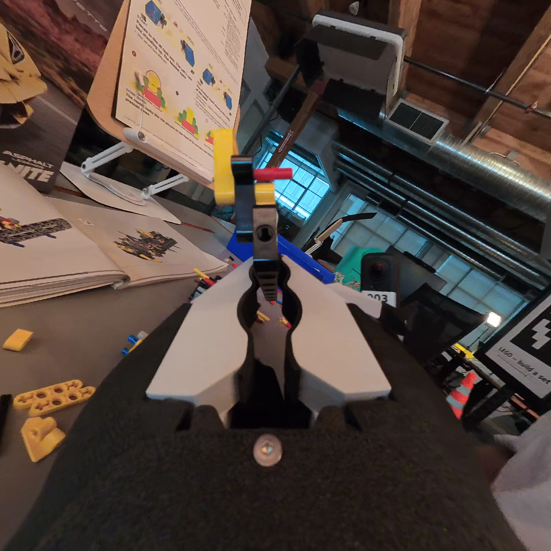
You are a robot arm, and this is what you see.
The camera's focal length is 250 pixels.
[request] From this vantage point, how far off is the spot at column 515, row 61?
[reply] Somewhere near 220.6 centimeters.
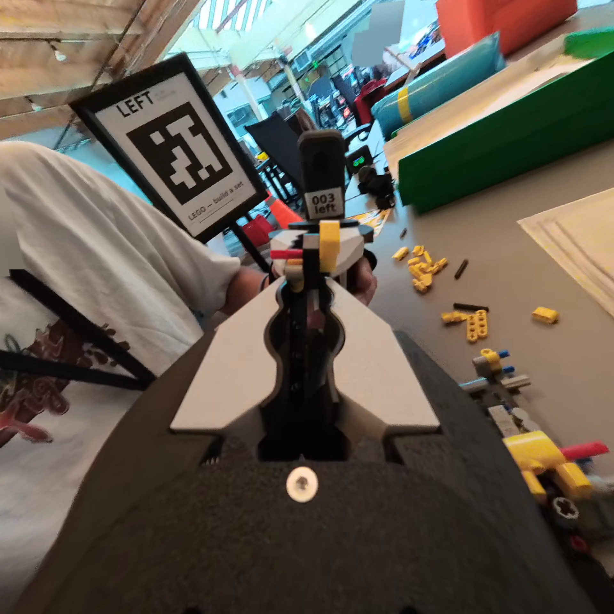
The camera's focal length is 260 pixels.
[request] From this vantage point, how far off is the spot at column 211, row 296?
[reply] Somewhere near 45.5 centimeters.
